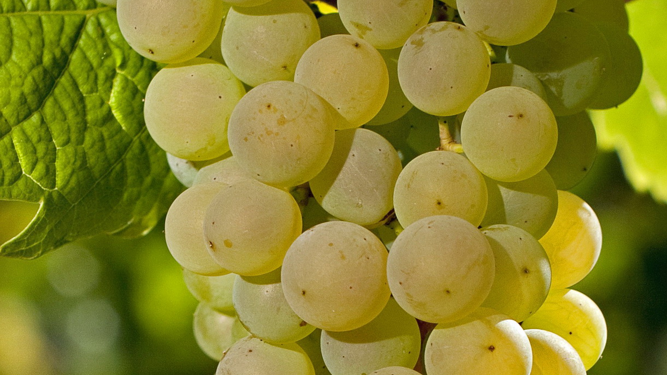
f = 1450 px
Question: Can you estimate how far the grape bunch at pixel (375, 218) is from the green grape at pixel (336, 275) (inches)? Tell me briefly.
Answer: About 0.6 inches.

Question: Which one is closer up, the green grape at pixel (336, 275) or point (24, 161)? Tell me briefly.
Answer: It looks like the green grape at pixel (336, 275) is nearer.

Question: From point (418, 263), how far is point (344, 127) (inches)? Tell me briefly.
Answer: Around 1.2 inches, point to point.

Question: Distance of the grape bunch at pixel (375, 218) from the lens (inches)? Tell me briefly.
Answer: 8.7 inches from the camera.

Question: What is the distance between the camera and point (344, 127) (inches)? Tell me briefly.
Answer: Somewhere near 8.8 inches.

Question: What's the length of the vector from point (24, 161) to point (548, 83) (inches)? Tell me briefly.
Answer: Straight line: 3.5 inches.

Question: How far away from the viewer does point (548, 83) sit (inches)? Tell me briefly.
Answer: 9.1 inches or so.

Question: So how far away from us is point (418, 263) in this picture (inches)? Tell me briefly.
Answer: Maybe 8.1 inches.

